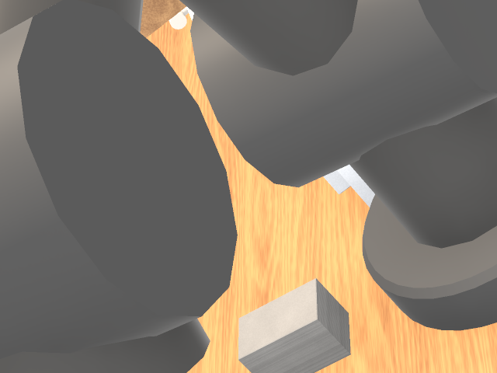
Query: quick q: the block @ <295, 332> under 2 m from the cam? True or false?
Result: True.
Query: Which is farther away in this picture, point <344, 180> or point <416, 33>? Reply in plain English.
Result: As for point <344, 180> and point <416, 33>, the farther away is point <344, 180>.
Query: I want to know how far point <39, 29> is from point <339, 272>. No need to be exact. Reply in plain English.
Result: The distance of point <39, 29> from point <339, 272> is about 0.50 m.
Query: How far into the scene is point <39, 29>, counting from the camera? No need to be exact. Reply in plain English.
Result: Measured from the camera, point <39, 29> is 0.56 m away.
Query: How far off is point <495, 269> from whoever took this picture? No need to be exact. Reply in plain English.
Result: Point <495, 269> appears at a camera distance of 0.91 m.
